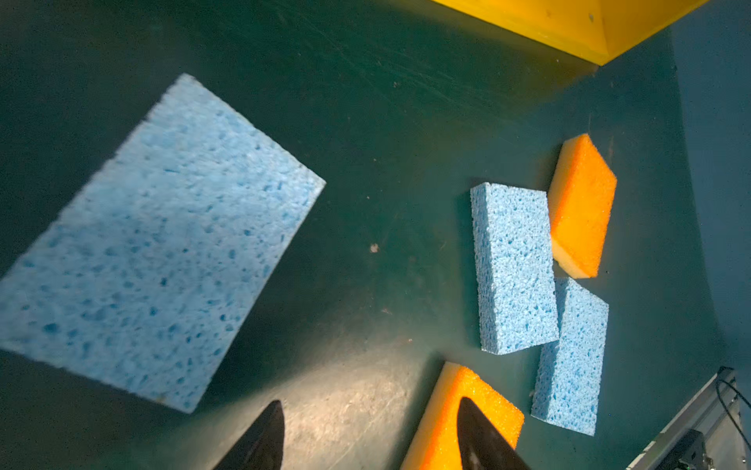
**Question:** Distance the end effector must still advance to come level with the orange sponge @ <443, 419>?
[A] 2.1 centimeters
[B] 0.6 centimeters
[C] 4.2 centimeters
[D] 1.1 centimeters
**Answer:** C

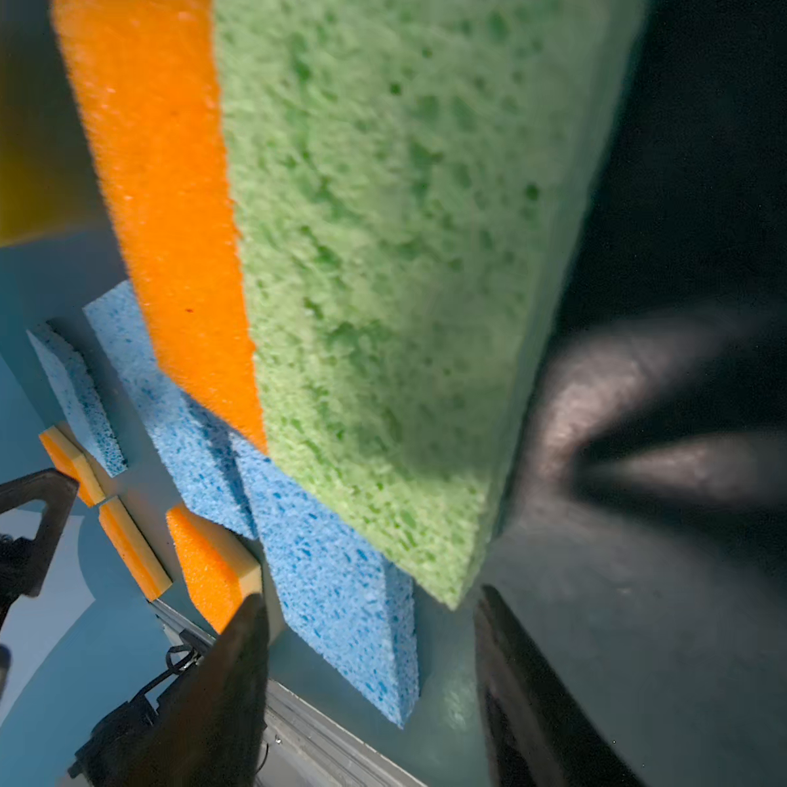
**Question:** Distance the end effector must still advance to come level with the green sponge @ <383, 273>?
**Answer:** 1.5 centimeters

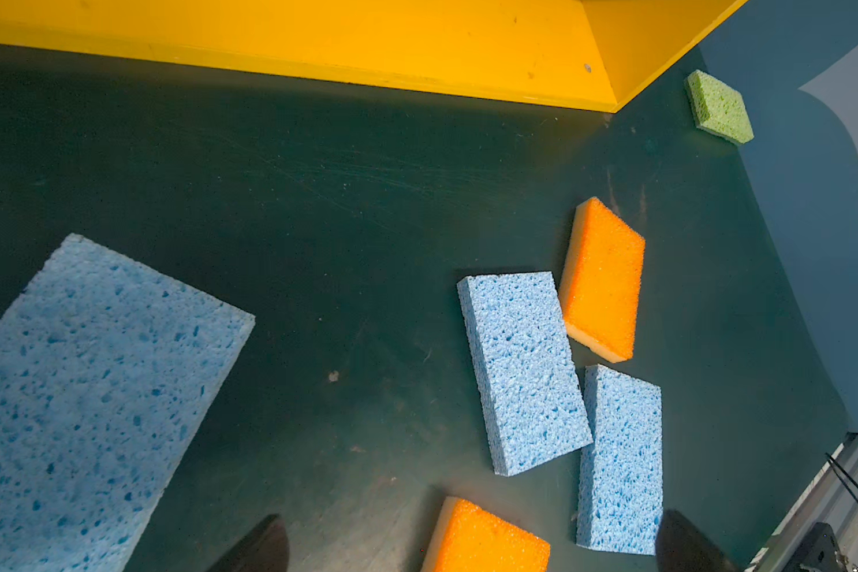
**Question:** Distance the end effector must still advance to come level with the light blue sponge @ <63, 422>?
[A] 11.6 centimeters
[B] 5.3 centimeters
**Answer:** B

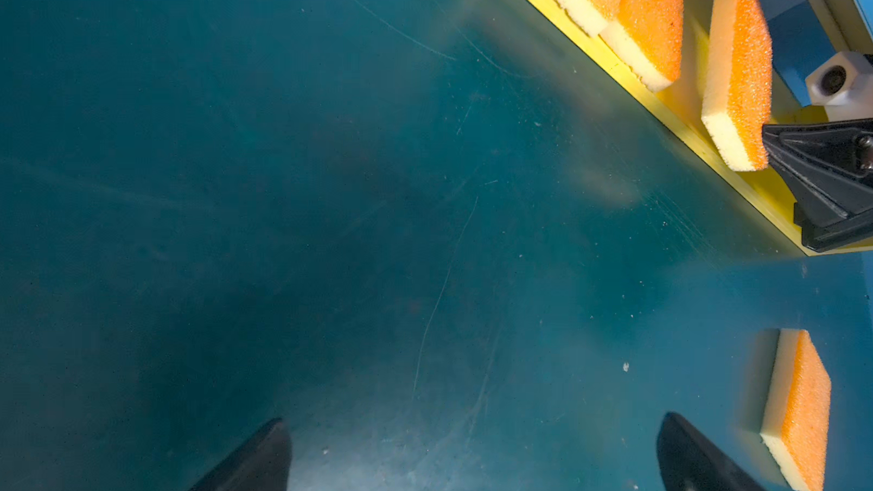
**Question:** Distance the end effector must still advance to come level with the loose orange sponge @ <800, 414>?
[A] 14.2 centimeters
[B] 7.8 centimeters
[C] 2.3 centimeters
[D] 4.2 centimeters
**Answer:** A

